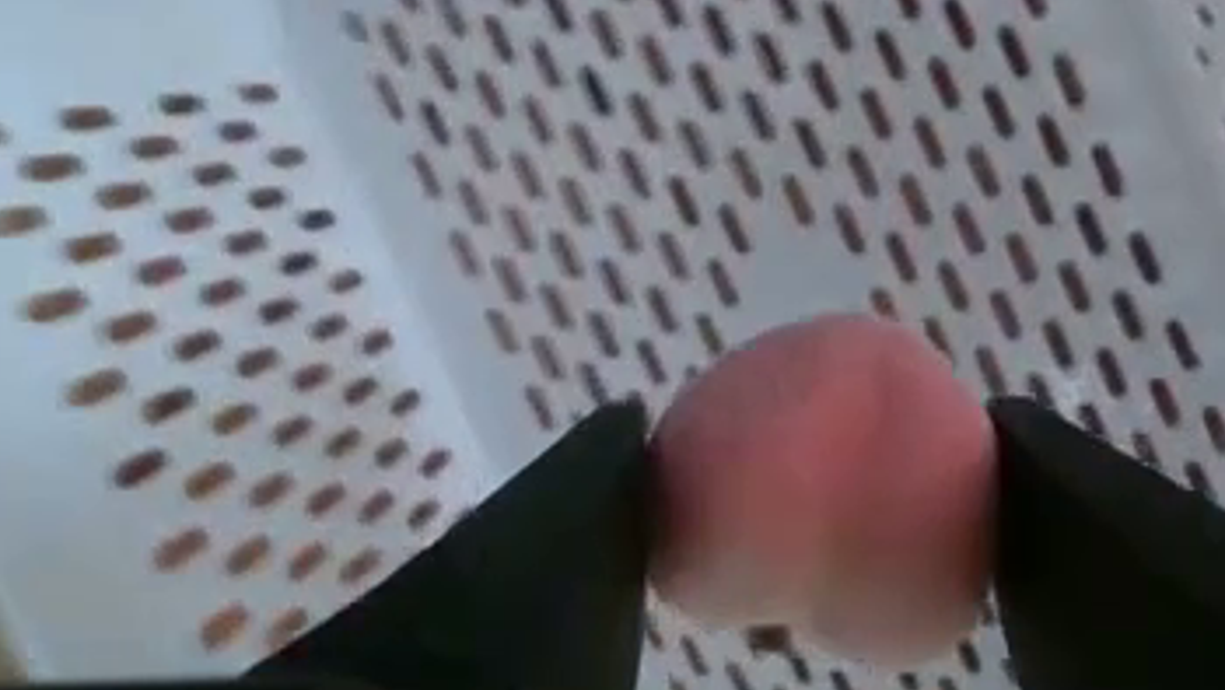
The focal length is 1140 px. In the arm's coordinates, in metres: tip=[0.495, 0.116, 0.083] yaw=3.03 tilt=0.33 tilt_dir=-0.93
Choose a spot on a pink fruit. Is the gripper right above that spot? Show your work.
Pink fruit: pixel (827, 439)
Going straight down, the gripper lands at: (832, 447)
Gap right in the picture ≈ 0.001 m
Gap up in the picture ≈ 0.005 m
Picture right, in the arm's axes = (cos(yaw), sin(yaw)) = (cos(3.03), sin(3.03)) = (-0.994, 0.111)
Picture up, in the arm's axes = (-sin(yaw), cos(yaw)) = (-0.111, -0.994)
Move = gap right × picture right + gap up × picture up = 0.001 × (-0.994, 0.111) + 0.005 × (-0.111, -0.994) = (-0.002, -0.005) m
Target = tip + move = (0.495, 0.116) + (-0.002, -0.005) = (0.493, 0.111) m
Length of the move = √((-0.002)² + (-0.005)²) = 0.005 m
Lined up (within 0.02 m)? 0.005 < 0.02, so yes
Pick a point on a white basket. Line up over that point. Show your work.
White basket: pixel (432, 22)
Going straight down, the gripper lands at: (832, 447)
Gap right in the picture ≈ -0.075 m
Gap up in the picture ≈ 0.046 m
Picture right, in the arm's axes = (cos(yaw), sin(yaw)) = (cos(3.03), sin(3.03)) = (-0.994, 0.111)
Picture up, in the arm's axes = (-sin(yaw), cos(yaw)) = (-0.111, -0.994)
Move = gap right × picture right + gap up × picture up = -0.075 × (-0.994, 0.111) + 0.046 × (-0.111, -0.994) = (0.069, -0.054) m
Target = tip + move = (0.495, 0.116) + (0.069, -0.054) = (0.564, 0.062) m
Length of the move = √(0.069² + (-0.054)²) = 0.088 m
Lined up before moving (within 0.02 m)? 0.088 ≥ 0.02, so no
